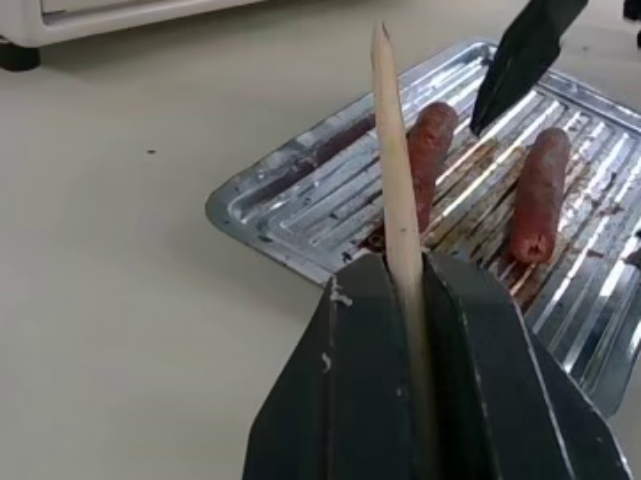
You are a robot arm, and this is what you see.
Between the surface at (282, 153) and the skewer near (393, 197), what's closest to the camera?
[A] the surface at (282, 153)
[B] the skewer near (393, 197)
B
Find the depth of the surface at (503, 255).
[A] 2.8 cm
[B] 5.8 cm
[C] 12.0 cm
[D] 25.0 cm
D
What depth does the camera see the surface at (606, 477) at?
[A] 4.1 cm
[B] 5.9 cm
B
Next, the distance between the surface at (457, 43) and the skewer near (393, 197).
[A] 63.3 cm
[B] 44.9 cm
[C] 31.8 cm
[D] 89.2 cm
C
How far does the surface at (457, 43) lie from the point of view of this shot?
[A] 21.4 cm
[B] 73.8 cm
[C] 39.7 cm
C
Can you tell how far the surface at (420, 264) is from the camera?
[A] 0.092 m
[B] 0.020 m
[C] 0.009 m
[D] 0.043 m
A
